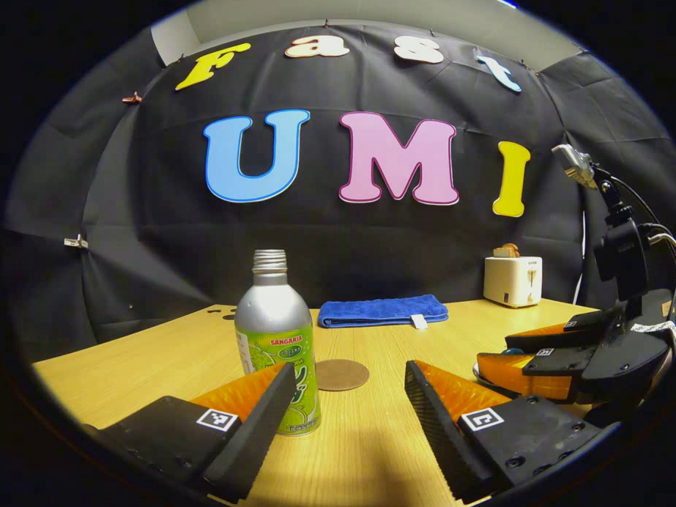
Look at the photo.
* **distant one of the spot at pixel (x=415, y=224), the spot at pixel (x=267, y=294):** The spot at pixel (x=415, y=224)
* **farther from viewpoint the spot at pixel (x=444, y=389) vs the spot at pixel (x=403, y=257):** The spot at pixel (x=403, y=257)
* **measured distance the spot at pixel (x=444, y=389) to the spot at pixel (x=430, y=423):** 25mm
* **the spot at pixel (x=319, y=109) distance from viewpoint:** 570mm
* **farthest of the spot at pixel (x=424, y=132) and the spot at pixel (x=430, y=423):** The spot at pixel (x=424, y=132)
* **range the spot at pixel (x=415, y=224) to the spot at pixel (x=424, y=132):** 328mm
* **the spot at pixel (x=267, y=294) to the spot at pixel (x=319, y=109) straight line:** 656mm
